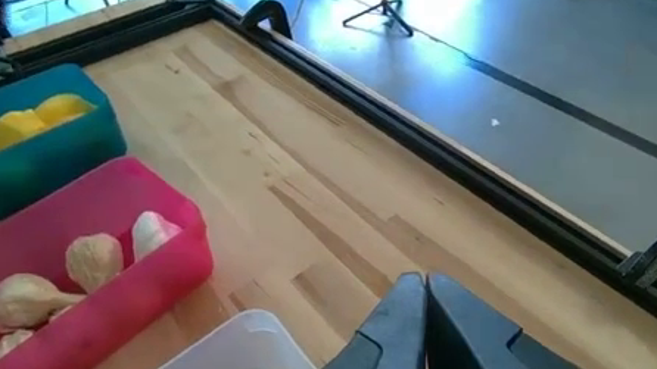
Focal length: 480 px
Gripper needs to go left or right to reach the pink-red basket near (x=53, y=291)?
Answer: left
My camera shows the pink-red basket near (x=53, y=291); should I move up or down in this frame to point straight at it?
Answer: down
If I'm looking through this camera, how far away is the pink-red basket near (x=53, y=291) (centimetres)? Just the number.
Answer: 37.0
